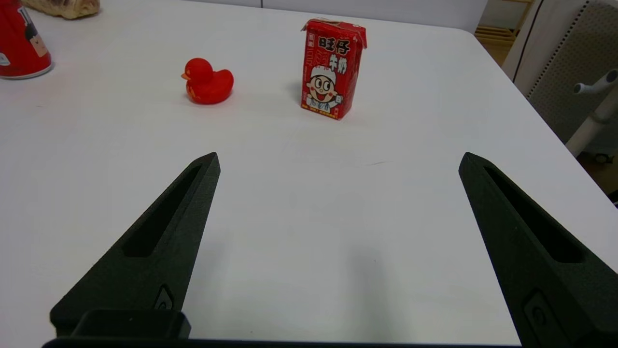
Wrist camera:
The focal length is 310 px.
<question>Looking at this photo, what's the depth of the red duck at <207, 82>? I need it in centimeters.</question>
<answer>About 32.7 centimeters</answer>
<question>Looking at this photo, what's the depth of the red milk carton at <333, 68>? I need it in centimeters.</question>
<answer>About 30.5 centimeters</answer>
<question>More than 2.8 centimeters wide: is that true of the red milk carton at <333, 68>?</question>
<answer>Yep</answer>
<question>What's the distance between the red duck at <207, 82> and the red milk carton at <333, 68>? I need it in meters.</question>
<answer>About 0.133 meters</answer>
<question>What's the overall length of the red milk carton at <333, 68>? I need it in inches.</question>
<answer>About 3.6 inches</answer>
